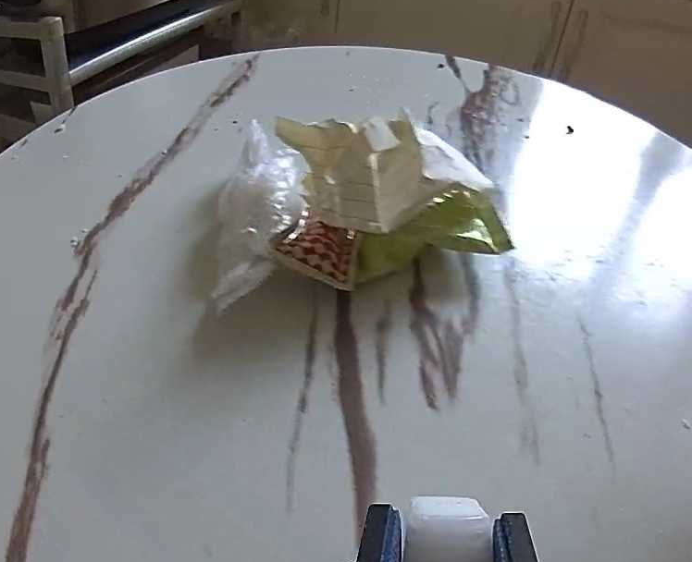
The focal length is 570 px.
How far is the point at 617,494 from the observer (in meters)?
0.195

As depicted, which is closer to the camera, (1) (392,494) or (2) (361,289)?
(1) (392,494)

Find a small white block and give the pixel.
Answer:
(445, 552)

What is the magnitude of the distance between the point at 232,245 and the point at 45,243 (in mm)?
114

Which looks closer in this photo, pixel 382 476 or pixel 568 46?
pixel 382 476

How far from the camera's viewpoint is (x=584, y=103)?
45.3cm

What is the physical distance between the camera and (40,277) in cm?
27.4

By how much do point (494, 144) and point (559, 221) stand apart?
0.280ft

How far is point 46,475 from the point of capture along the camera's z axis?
0.640 ft

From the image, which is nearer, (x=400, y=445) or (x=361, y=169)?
(x=400, y=445)

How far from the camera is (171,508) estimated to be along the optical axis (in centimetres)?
18.8

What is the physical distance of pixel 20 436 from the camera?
20.7cm

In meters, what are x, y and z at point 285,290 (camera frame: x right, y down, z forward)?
(-0.028, 0.004, 0.268)

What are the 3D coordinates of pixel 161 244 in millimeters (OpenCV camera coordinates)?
(-94, -21, 291)

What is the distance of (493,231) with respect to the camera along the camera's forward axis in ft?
0.889

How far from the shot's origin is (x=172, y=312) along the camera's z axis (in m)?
0.256

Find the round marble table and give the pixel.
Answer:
[625, 339]

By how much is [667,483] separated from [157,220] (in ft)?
0.904

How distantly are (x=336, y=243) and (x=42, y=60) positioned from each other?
0.792 m
